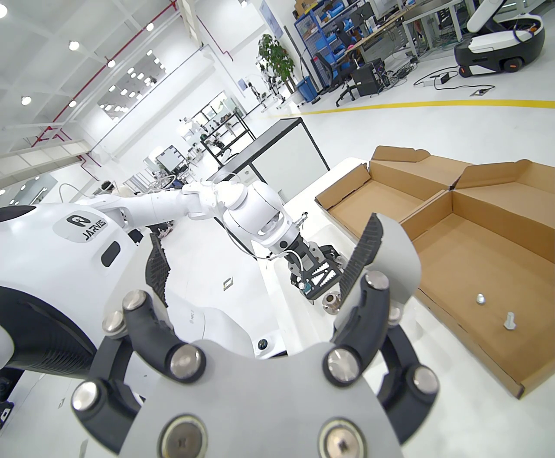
[request] Give the depth of point (461,262) relative to the camera. No need to be exact.
[reply] 0.4 m.
[request] Camera-to-point (92,52) range? No need to be exact.
[reply] About 4.0 m from the camera.
[request] If you measured straight from point (419,78) to point (461,262) with a ruler, what would you get? No need to be exact.
[reply] Somewhere around 3.5 m.
